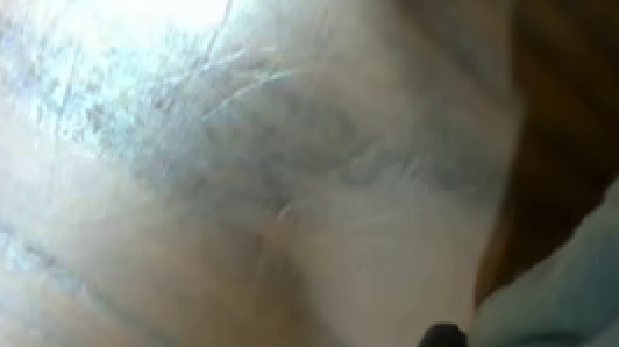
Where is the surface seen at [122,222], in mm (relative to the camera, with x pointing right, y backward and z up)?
(-30, -139, -8)

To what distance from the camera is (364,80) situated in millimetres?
115

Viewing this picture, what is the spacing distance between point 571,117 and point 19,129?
86 mm

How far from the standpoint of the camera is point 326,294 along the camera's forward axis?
0.14m

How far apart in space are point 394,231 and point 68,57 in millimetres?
58

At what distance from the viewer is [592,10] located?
4.04 inches

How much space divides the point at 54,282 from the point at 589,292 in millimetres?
99

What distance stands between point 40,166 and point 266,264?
0.04 m

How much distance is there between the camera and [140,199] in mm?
136

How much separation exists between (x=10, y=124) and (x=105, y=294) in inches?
1.47

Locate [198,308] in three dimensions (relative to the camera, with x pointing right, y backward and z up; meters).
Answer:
(-0.019, -0.150, -0.024)

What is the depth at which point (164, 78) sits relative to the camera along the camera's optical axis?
120 mm

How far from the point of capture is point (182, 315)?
0.15 m

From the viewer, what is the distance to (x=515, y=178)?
12.3cm

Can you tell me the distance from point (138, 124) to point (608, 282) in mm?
76

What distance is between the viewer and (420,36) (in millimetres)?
110

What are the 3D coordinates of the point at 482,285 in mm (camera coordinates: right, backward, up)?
(32, -138, -21)

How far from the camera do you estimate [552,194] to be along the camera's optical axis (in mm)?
124
